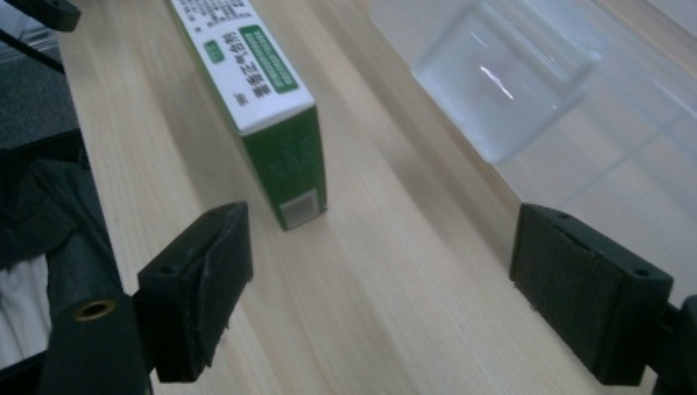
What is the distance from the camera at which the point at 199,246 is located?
2.92 inches

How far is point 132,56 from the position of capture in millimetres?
252

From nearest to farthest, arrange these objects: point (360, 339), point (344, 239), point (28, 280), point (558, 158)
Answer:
point (360, 339) → point (344, 239) → point (558, 158) → point (28, 280)

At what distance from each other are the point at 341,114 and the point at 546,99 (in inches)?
5.01

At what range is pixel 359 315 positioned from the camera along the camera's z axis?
18.1 centimetres

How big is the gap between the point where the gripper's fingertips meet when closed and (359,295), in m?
0.09

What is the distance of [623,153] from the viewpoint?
233mm

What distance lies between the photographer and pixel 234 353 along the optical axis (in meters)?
0.17

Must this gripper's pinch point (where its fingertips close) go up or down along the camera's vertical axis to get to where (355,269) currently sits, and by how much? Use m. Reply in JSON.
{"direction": "down", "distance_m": 0.032}

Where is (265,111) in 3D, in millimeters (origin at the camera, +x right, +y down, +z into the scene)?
(-27, -28, 117)

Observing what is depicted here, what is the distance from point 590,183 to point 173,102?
27.3 cm

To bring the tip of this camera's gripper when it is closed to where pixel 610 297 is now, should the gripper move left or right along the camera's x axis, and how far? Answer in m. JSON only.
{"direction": "right", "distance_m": 0.040}

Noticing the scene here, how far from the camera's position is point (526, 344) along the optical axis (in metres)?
0.18

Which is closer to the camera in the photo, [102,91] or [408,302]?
[408,302]

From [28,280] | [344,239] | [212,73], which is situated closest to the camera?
[212,73]

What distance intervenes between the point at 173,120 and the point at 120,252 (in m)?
0.09

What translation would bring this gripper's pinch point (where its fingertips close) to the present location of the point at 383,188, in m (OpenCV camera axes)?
(0.013, -0.012, 0.101)

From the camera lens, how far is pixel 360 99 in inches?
9.54

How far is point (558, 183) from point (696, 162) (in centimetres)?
9.9

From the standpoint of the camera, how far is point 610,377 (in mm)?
68

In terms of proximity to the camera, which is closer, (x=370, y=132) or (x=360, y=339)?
(x=360, y=339)

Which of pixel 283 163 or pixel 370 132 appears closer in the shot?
pixel 283 163

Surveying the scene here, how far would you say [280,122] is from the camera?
0.12 metres

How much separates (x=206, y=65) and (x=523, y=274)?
121 millimetres

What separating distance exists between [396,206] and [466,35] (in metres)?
0.10

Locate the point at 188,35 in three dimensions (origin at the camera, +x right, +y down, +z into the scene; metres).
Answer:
(-0.061, -0.061, 0.135)

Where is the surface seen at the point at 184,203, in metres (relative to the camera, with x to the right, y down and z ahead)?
(-0.094, 0.003, 0.205)
